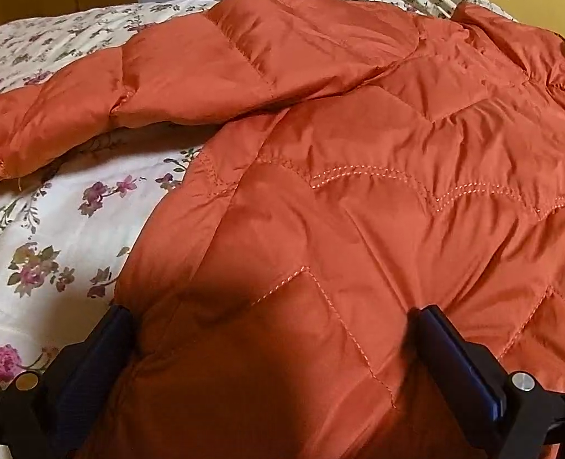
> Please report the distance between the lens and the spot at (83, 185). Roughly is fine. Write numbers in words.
Six inches
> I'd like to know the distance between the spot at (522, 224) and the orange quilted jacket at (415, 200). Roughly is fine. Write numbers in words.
Two inches
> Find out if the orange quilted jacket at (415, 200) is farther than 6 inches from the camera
No
